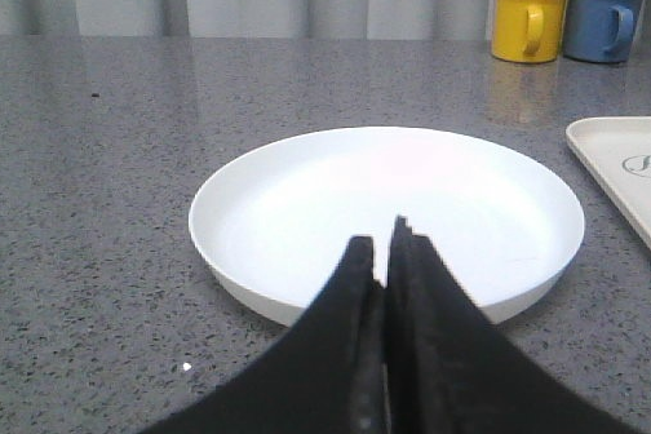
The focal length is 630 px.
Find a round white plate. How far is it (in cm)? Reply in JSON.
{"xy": [275, 217], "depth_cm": 32.4}
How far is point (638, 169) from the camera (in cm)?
38.3
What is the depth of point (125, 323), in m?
0.25
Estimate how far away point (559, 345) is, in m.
0.24
